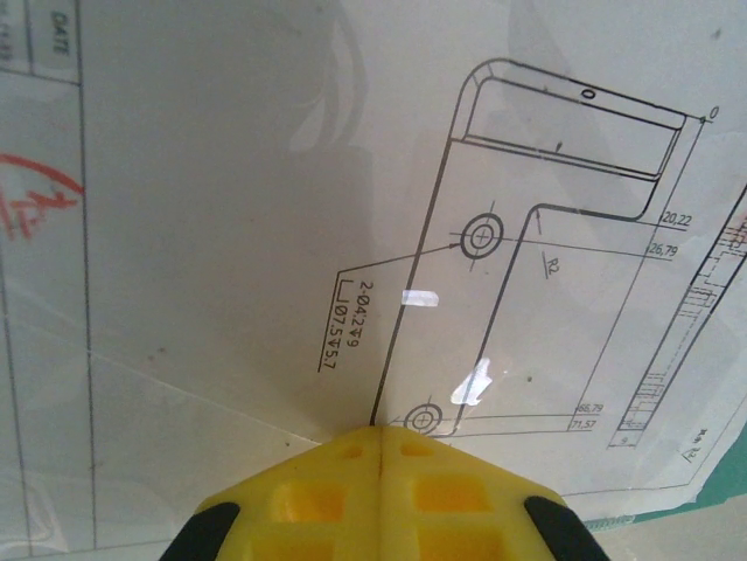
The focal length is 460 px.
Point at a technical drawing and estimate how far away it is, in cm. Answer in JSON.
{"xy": [564, 187], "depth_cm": 7.9}
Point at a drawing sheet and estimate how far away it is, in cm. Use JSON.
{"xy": [297, 224], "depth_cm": 6.6}
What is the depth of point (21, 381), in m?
0.064
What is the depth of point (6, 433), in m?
0.066
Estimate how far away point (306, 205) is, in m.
0.065
